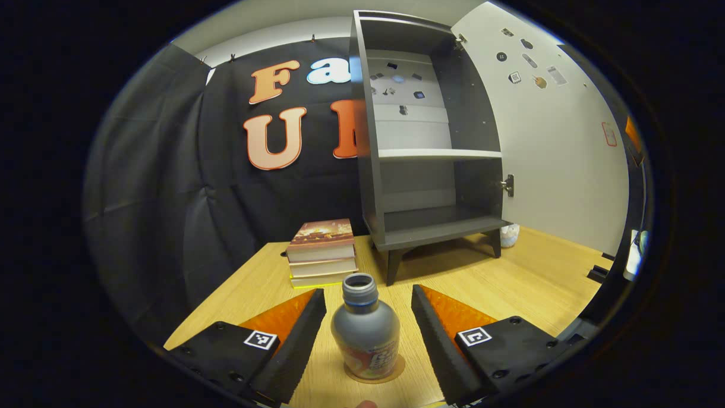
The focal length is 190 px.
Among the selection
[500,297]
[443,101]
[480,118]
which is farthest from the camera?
[443,101]

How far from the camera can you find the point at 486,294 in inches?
12.15

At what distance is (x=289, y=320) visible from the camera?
0.093m

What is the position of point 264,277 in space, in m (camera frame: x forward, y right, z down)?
(0.468, -0.289, 0.244)

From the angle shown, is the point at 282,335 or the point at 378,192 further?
the point at 378,192

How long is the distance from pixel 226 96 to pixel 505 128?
122.9 cm

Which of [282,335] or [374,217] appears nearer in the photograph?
[282,335]

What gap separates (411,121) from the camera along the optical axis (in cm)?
63.6

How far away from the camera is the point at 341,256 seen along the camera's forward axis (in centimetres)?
46.1

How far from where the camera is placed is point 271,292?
0.394 metres

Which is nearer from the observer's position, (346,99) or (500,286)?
(500,286)

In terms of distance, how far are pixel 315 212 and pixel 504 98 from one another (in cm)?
83.4

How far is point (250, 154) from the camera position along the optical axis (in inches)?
29.42

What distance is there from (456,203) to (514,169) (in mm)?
333

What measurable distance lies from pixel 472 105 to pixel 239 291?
0.939 m

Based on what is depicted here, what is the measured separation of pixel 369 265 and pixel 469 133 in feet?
1.939

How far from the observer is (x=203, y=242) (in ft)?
2.077

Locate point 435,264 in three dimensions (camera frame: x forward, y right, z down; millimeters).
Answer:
(486, 207, 196)

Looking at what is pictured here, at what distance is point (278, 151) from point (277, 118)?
7.31 inches

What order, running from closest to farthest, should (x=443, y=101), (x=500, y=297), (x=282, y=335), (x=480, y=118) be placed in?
(x=282, y=335) → (x=500, y=297) → (x=480, y=118) → (x=443, y=101)

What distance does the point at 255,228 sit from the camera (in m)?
0.817

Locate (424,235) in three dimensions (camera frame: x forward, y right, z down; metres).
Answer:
(0.400, 0.138, 0.080)

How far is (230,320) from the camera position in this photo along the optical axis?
0.256 m
